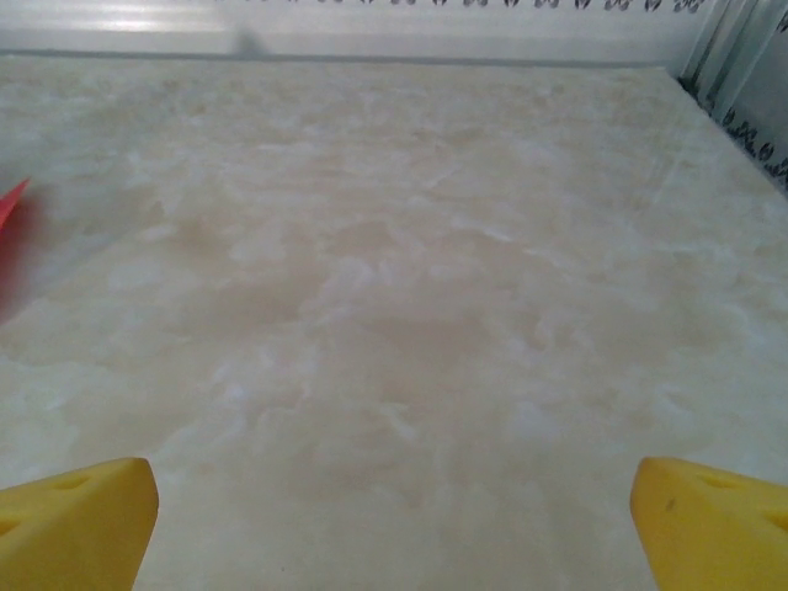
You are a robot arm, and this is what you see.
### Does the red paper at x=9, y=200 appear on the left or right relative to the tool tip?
left

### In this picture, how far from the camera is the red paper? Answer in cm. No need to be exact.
24 centimetres

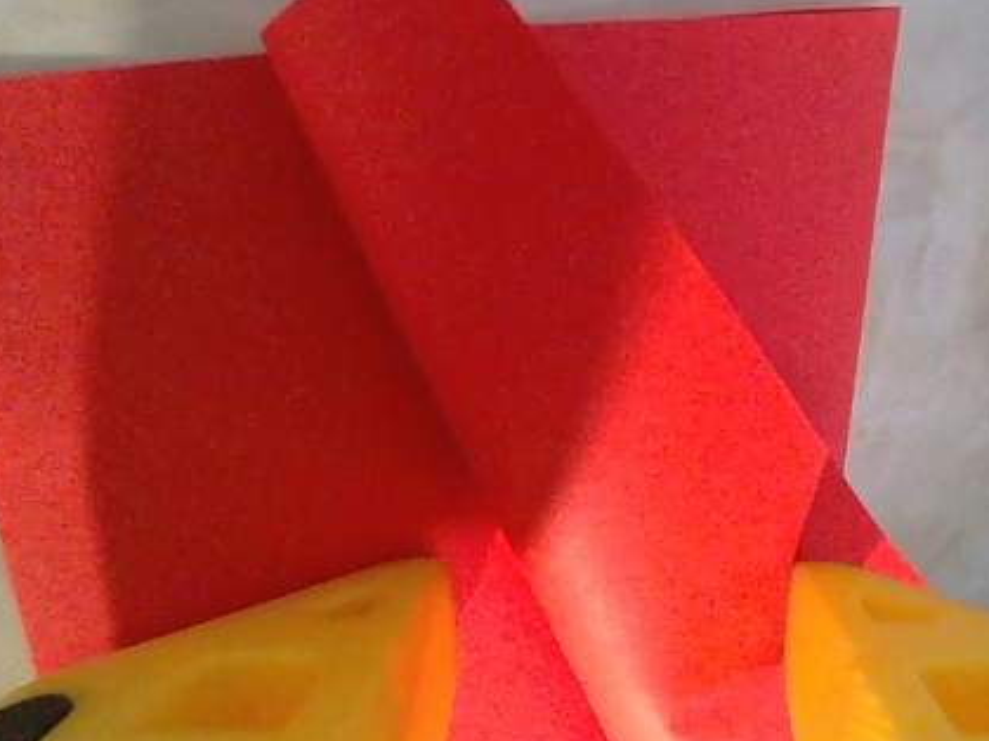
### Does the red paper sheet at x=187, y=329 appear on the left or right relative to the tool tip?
left

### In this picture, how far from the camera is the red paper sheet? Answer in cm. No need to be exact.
7 centimetres

